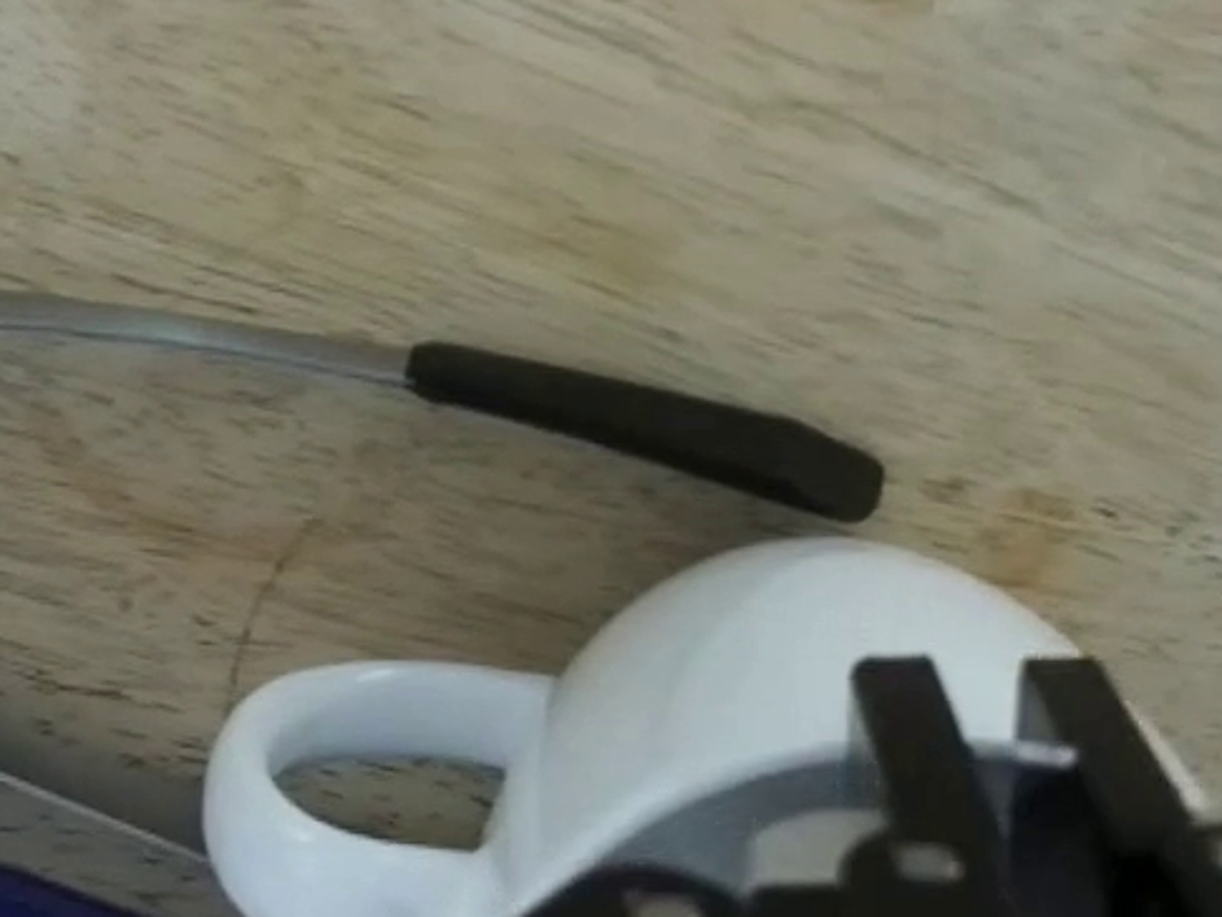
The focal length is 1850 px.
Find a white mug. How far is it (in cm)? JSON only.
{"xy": [696, 706], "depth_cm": 20.3}
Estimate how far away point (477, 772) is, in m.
0.299
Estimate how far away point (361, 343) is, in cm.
26.7
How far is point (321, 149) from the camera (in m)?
0.266
